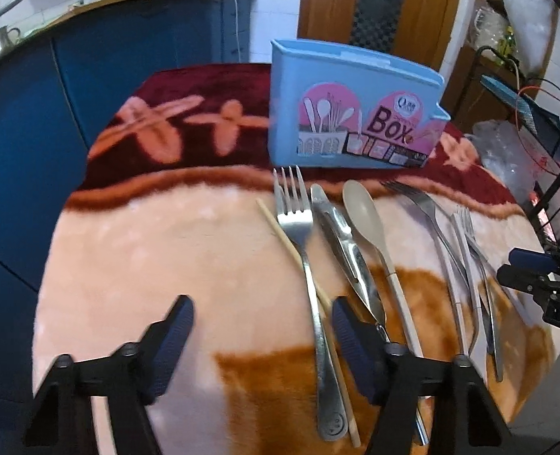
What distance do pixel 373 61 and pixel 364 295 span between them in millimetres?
221

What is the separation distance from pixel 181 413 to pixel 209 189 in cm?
16.0

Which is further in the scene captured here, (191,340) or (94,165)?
(94,165)

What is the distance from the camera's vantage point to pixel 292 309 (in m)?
0.144

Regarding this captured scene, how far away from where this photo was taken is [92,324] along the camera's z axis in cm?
11.8

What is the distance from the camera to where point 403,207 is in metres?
0.202

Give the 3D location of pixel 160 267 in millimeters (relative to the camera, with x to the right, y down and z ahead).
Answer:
(-79, 26, 148)

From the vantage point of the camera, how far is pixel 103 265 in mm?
143

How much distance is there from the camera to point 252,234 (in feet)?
0.559

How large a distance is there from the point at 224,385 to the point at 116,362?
0.072 metres

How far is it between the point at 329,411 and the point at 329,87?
0.213m

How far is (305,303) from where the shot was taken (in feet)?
0.480

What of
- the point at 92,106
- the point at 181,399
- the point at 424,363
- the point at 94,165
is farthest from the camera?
the point at 92,106

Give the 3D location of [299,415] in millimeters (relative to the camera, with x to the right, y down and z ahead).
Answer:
(12, 102, 106)

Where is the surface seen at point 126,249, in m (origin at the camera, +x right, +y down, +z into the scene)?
(-0.110, 0.015, 0.153)

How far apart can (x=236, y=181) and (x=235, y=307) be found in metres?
0.103

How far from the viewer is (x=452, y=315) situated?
0.144 m

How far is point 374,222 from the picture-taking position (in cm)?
17.7

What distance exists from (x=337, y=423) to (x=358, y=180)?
0.194m

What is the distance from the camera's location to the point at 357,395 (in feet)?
0.377

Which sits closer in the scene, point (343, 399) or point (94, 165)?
point (343, 399)

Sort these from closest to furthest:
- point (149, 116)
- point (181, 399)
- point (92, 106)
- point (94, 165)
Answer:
point (181, 399), point (94, 165), point (149, 116), point (92, 106)

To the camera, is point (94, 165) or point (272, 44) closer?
point (272, 44)
